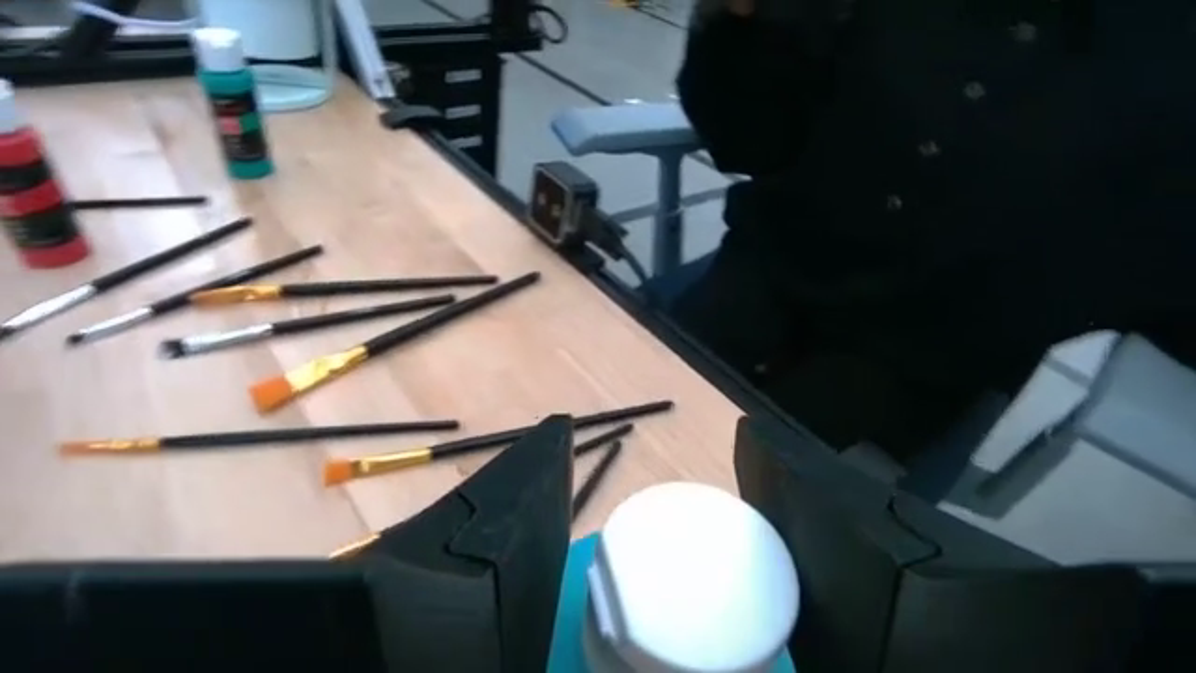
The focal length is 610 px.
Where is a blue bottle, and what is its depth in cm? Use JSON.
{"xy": [221, 68], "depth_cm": 41.1}
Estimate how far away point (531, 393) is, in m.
0.326
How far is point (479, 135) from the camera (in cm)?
82.3
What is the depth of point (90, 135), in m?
0.477
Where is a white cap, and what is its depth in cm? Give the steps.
Location: (692, 576)
Opposite edges: (587, 577), (797, 577)
Apparent span = 797 - 587 = 210 px
Actual span ≈ 2.7 cm
Depth = focal length * actual span / apparent span = 610 * 2.7 / 210 = 7.8 cm
